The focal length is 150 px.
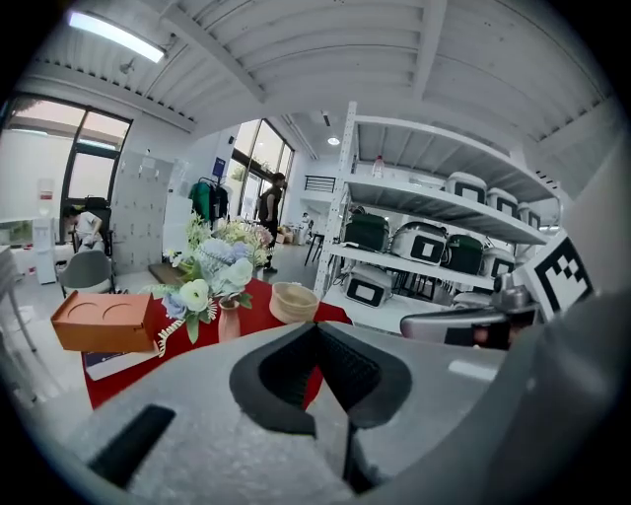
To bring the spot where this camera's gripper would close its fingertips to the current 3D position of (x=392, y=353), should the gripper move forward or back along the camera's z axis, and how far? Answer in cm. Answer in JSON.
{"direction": "back", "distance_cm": 5.4}

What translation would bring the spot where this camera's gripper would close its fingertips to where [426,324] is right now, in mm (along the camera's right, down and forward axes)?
(96, 16, 3)

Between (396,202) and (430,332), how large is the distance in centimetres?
117.4

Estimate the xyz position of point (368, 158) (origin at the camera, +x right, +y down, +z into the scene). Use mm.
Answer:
(490, -863, 1237)

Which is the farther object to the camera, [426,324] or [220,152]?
[220,152]

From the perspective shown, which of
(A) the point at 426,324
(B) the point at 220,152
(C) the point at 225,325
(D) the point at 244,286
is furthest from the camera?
(B) the point at 220,152

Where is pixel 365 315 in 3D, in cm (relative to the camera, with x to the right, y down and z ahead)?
(30.6, 40.8, 86.2)

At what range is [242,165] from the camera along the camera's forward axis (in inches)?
155.61

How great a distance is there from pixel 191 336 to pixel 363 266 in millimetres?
1013

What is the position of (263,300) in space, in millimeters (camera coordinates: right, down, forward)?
(-232, 224, 622)

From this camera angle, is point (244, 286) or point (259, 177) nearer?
point (244, 286)

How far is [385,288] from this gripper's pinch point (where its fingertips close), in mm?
939

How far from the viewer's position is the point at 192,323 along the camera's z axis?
18.3cm

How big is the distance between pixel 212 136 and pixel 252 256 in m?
4.17

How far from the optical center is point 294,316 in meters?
0.47

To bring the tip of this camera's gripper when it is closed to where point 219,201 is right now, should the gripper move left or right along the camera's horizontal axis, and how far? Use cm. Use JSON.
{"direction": "left", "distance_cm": 219.7}

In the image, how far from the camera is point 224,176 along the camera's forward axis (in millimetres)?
3210

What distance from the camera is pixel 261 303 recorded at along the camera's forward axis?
59.1 centimetres

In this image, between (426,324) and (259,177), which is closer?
(426,324)

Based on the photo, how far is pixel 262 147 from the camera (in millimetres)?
4510

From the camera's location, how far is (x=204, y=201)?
261.7 cm

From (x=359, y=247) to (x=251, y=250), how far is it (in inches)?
30.69

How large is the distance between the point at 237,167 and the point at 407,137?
454.1 cm

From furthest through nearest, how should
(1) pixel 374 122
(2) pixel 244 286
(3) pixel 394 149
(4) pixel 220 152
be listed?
(4) pixel 220 152
(3) pixel 394 149
(1) pixel 374 122
(2) pixel 244 286

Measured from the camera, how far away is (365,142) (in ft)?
3.29

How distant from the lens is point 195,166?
7.991ft

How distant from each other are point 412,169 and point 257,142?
5067 millimetres
